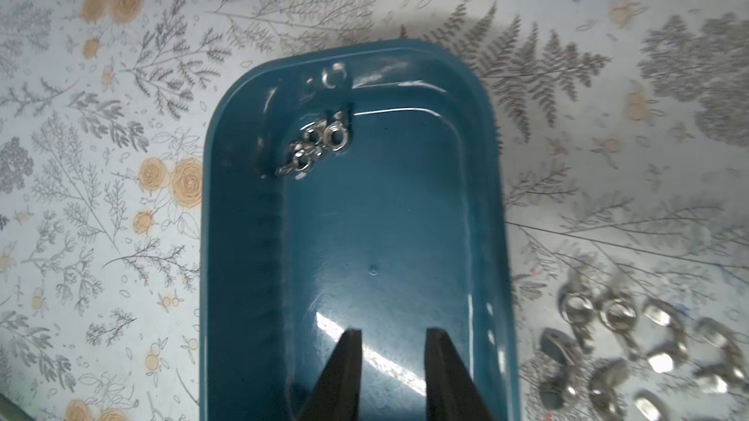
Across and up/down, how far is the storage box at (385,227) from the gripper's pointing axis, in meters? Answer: left 0.01 m, down 0.04 m
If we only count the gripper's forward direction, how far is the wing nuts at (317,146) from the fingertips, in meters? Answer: 0.15 m
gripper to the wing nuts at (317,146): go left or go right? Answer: left
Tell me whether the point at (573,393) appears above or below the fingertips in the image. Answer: below
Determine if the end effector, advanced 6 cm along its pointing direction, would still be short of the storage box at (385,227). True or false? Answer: true
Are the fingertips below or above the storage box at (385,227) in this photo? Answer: below
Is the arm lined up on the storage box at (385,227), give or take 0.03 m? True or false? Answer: false
